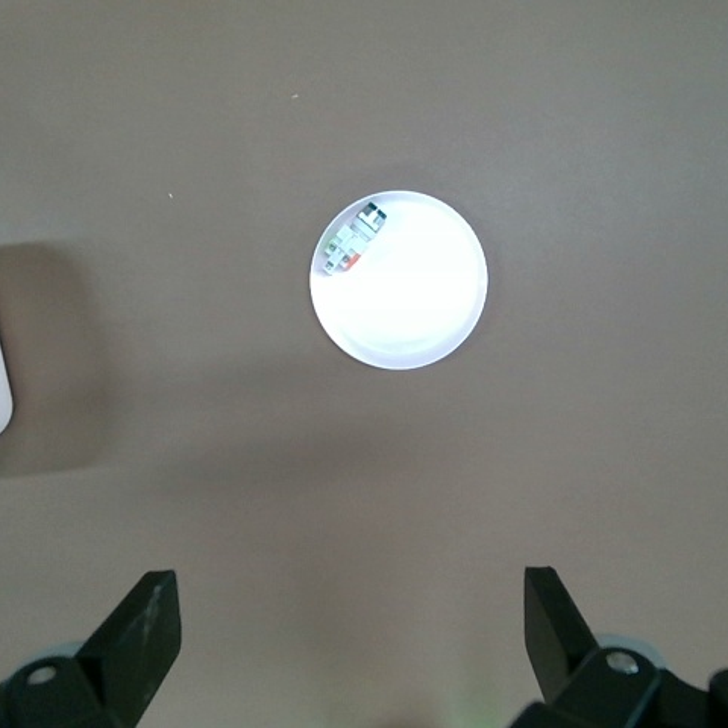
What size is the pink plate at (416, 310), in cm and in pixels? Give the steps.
Physical span ≈ 18.4 cm
Edge pixels: (398, 191), (398, 369)
Span in the image = 369 - 191 = 178 px
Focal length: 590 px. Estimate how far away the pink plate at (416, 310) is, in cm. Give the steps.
Distance = focal length · physical span / span in the image = 590 · 18.4 / 178 = 61.0 cm
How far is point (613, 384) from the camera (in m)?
0.635
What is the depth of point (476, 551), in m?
0.671
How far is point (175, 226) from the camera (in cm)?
62.5
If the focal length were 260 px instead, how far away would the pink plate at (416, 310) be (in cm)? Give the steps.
Distance = focal length · physical span / span in the image = 260 · 18.4 / 178 = 26.9 cm
